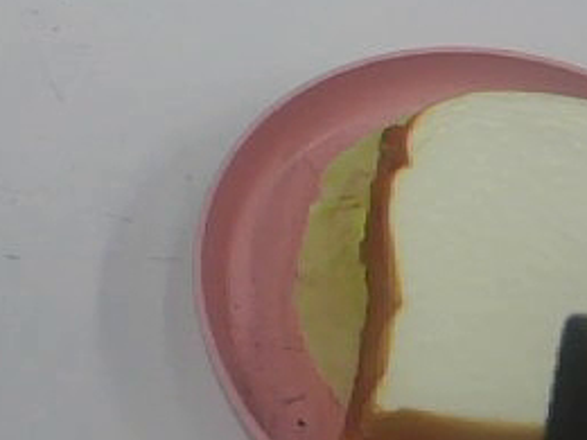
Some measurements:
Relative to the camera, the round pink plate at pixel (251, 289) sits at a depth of 411 mm.
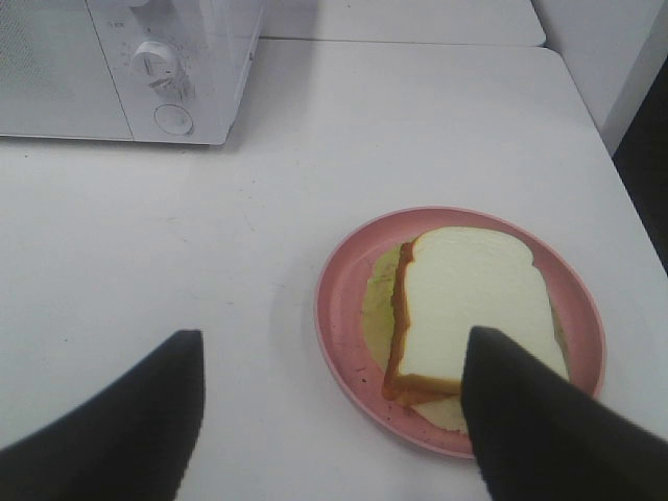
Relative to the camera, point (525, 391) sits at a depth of 90 mm.
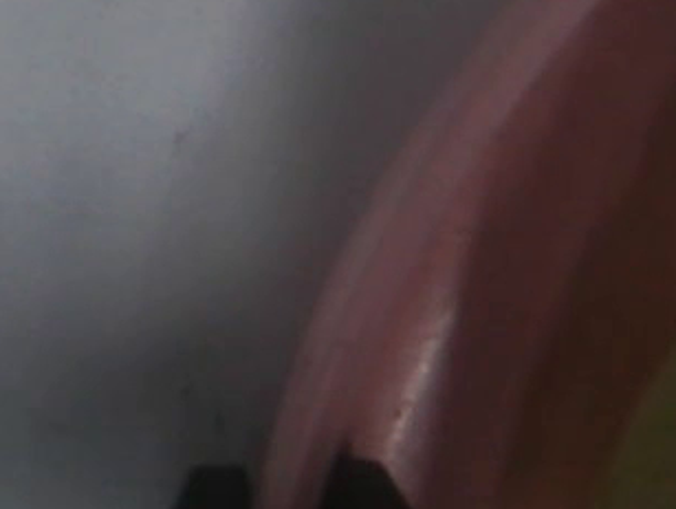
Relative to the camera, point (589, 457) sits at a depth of 114 mm.
